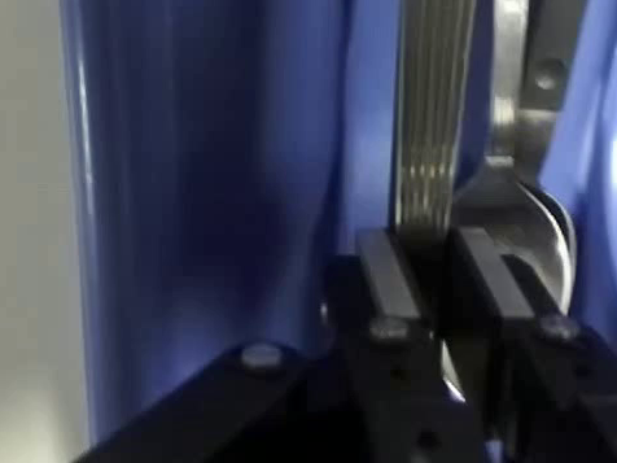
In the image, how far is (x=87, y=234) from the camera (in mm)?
198

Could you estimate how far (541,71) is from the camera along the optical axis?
226mm

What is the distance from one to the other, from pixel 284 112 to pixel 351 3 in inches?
1.30

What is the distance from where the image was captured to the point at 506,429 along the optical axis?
0.441ft

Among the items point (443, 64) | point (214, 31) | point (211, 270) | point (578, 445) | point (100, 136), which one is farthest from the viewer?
point (211, 270)

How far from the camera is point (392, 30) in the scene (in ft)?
0.703

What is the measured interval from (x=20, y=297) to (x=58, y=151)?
4.8 cm

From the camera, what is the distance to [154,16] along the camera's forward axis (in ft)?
0.690

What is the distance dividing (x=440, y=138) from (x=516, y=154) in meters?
0.080

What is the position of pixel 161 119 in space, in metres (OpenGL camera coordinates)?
(-0.038, 0.029, -0.224)

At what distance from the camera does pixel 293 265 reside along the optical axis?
0.824 feet

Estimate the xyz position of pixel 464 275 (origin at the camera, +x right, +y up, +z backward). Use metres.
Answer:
(0.026, -0.007, -0.153)

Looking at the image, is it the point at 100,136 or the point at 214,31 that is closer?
the point at 100,136

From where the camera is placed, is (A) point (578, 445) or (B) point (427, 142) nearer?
(A) point (578, 445)

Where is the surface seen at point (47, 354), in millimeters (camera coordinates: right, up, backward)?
(-78, -37, -261)

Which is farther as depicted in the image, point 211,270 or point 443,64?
point 211,270

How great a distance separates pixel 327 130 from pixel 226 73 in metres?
0.031

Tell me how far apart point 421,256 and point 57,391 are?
14.6 cm

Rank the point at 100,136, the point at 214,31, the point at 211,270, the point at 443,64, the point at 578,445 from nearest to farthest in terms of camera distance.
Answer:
the point at 578,445 < the point at 443,64 < the point at 100,136 < the point at 214,31 < the point at 211,270

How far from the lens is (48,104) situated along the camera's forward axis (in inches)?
8.89

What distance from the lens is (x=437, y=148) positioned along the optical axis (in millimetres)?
161

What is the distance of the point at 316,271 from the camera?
0.830ft
